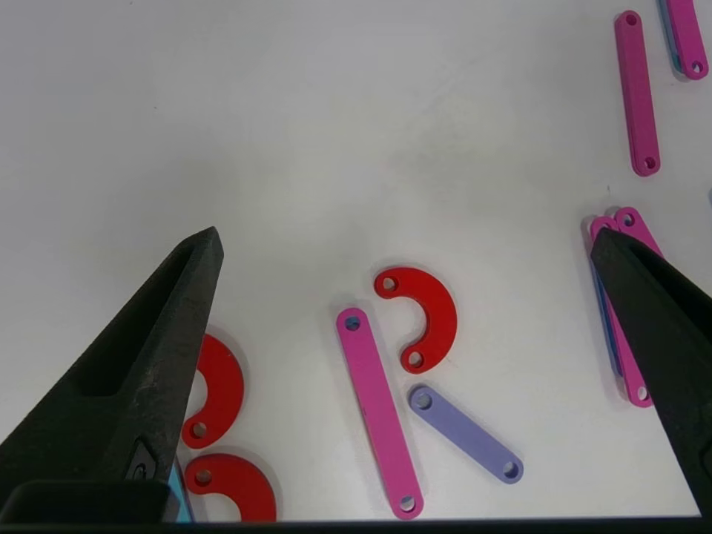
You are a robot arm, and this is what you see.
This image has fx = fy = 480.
Seen from the camera, the purple strip at (464,432) lies at a depth of 29.9 centimeters.
Comparing pixel (482,164) with pixel (221,489), the nearer to the camera is pixel (221,489).
distance from pixel (482,164) to the purple strip at (464,432) is roughly 17.9 centimeters
A straight line from pixel (685,174) to pixel (532,374) would be 19.3 centimeters long.
Measured from the camera, pixel (685,174) is 34.5 centimeters away.
